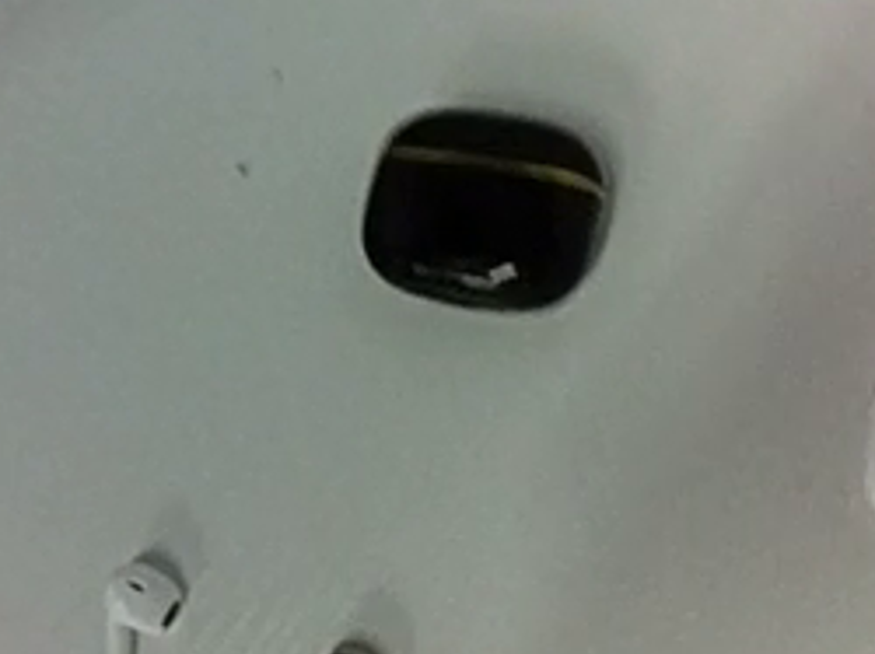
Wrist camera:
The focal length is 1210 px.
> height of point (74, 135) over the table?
Roughly 0.0 inches
